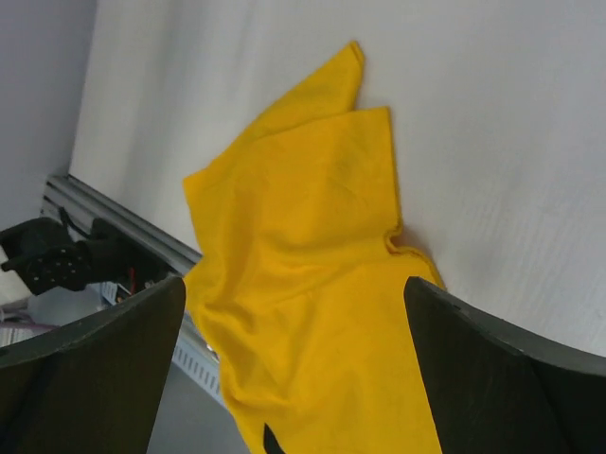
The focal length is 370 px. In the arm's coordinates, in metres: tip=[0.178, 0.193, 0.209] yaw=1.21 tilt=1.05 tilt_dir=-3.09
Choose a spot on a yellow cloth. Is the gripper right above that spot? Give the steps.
Yellow cloth: at (295, 288)
Going straight down, the gripper lands at: (427, 263)
Gap right in the image ≈ -0.130 m
Gap up in the image ≈ -0.028 m
Image right, in the arm's axes = (cos(yaw), sin(yaw)) = (cos(1.21), sin(1.21)) = (0.353, 0.936)
Image up, in the arm's axes = (-sin(yaw), cos(yaw)) = (-0.936, 0.353)
Move = gap right × image right + gap up × image up = -0.130 × (0.353, 0.936) + (-0.028) × (-0.936, 0.353) = (-0.020, -0.132) m
Goal = tip + move = (0.178, 0.193) + (-0.020, -0.132) = (0.158, 0.061) m
Distance to move = √((-0.020)² + (-0.132)²) = 0.134 m
Lined up (within 0.02 m)? 0.134 ≥ 0.02, so no
